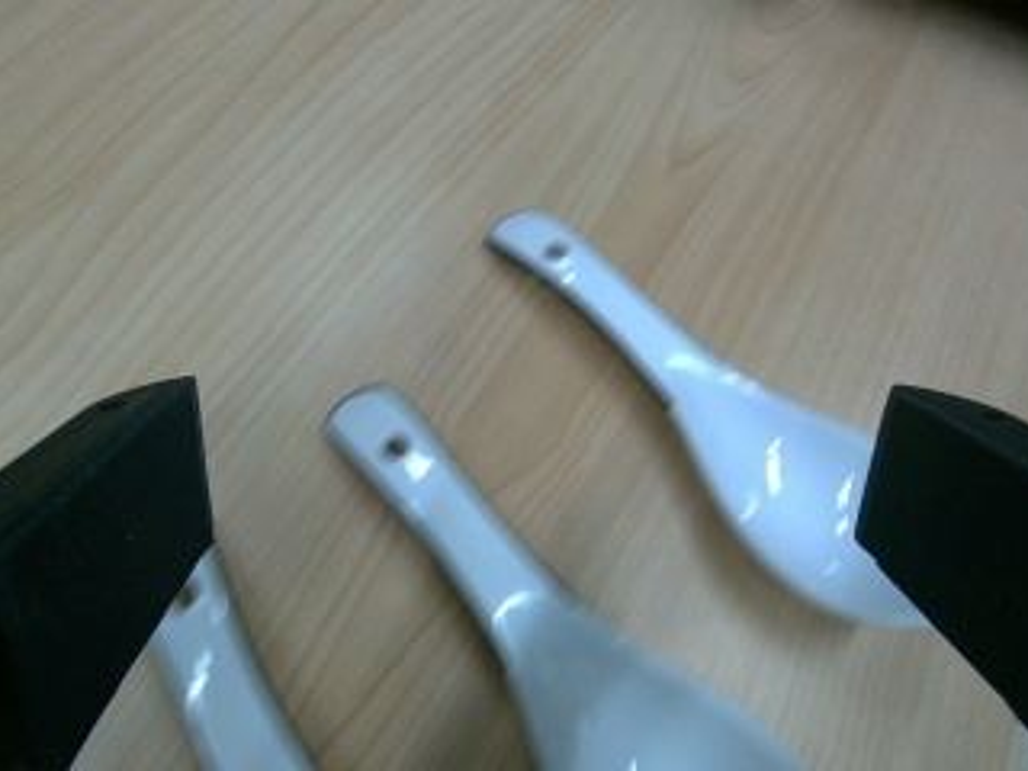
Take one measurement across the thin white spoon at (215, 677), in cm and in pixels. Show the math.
Actual size ≈ 1.5 cm
Endpoints: (174, 696), (250, 662)
Apparent size = √((250 - 174)² + (696 - 662)²) = 83 px
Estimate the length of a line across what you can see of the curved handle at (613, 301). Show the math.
Actual size ≈ 1.4 cm
Endpoints: (595, 323), (631, 282)
Apparent size = √((631 - 595)² + (323 - 282)²) = 55 px
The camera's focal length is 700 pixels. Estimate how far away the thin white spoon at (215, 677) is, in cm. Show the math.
Depth = focal length × actual size / apparent size = 700 × 1.5 / 83 = 12.7 cm
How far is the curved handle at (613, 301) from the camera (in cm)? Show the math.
Depth = focal length × actual size / apparent size = 700 × 1.4 / 55 = 17.8 cm
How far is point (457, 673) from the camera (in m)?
0.144
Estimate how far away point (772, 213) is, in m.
0.205
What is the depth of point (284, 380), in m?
0.170
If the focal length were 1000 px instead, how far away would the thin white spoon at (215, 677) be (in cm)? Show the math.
Depth = focal length × actual size / apparent size = 1000 × 1.5 / 83 = 18.1 cm
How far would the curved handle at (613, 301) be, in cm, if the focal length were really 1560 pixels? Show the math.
Depth = focal length × actual size / apparent size = 1560 × 1.4 / 55 = 39.7 cm
